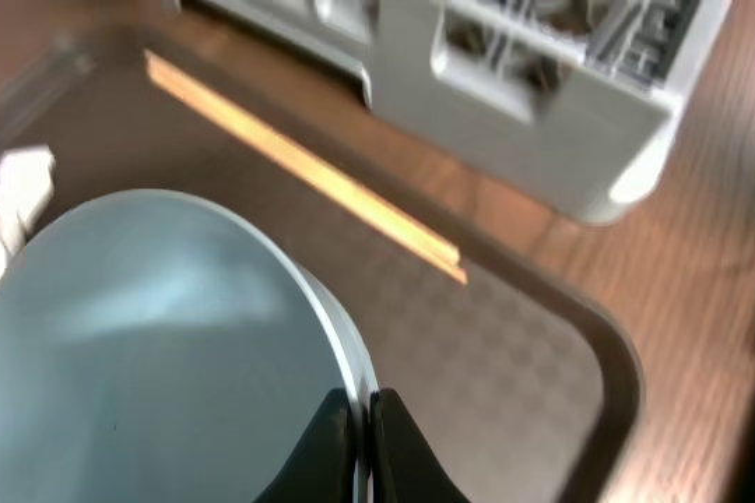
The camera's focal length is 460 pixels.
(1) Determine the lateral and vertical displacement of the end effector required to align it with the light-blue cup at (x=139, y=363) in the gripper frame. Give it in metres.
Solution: Move the gripper 0.072 metres to the left and 0.024 metres down.
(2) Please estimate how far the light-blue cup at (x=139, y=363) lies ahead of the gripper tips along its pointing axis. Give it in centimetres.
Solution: Around 4.4 centimetres to go.
